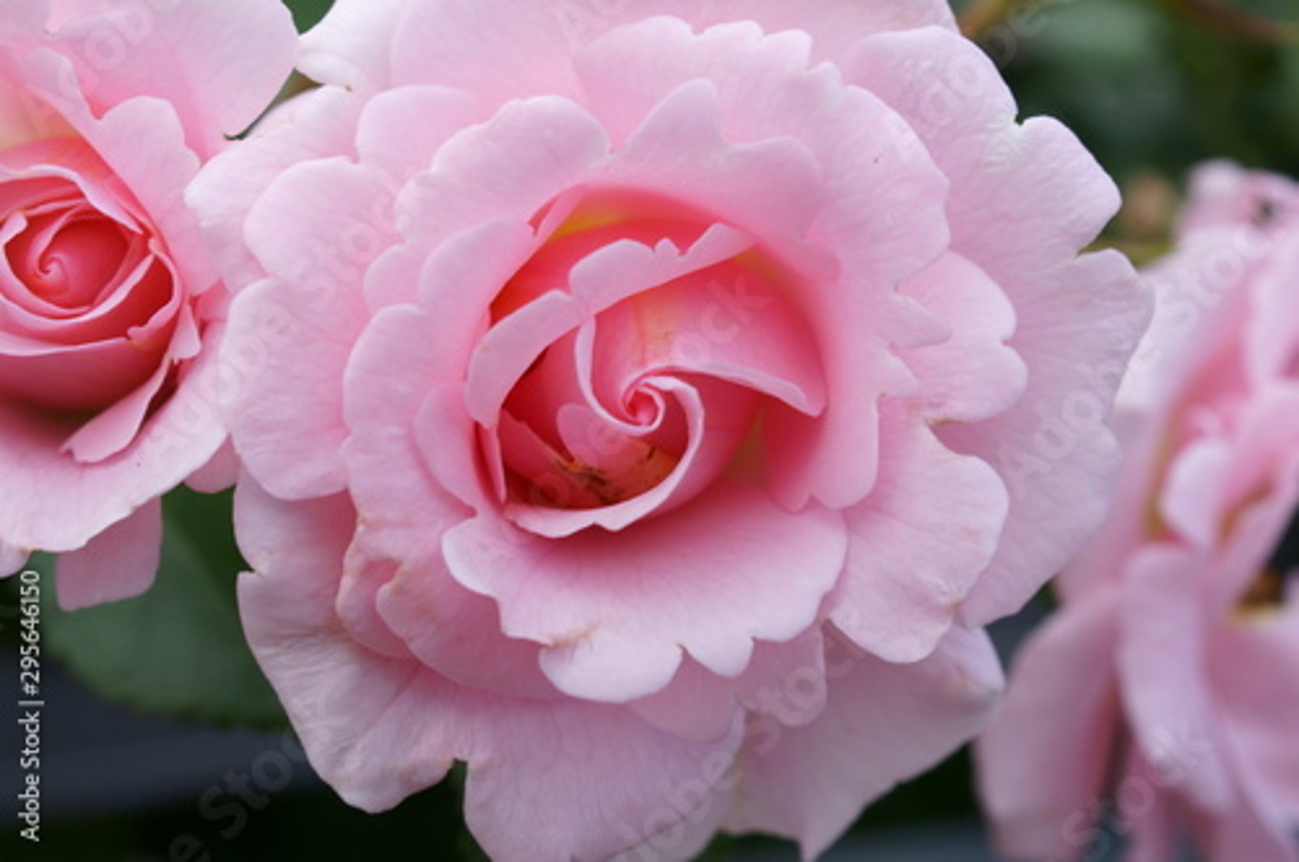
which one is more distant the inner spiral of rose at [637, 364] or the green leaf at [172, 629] the green leaf
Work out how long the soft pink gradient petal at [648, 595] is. approx. 35mm
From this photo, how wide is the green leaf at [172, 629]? approx. 28mm
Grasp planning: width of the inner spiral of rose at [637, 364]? approx. 34mm
